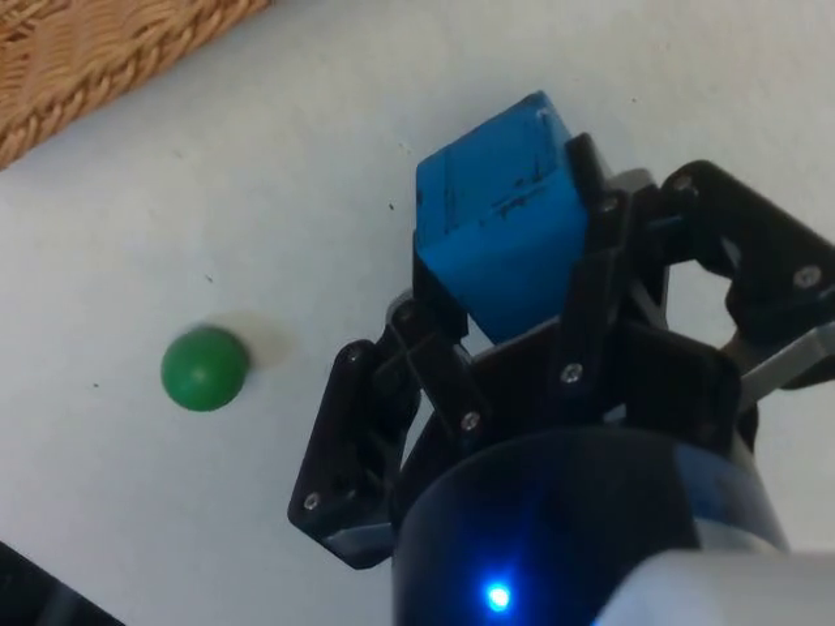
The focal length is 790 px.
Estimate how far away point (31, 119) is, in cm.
28.8
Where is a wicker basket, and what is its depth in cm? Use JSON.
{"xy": [71, 52], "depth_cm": 28.9}
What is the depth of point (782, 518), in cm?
49.4
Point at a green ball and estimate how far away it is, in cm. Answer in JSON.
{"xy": [206, 361], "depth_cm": 40.2}
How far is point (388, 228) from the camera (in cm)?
38.1
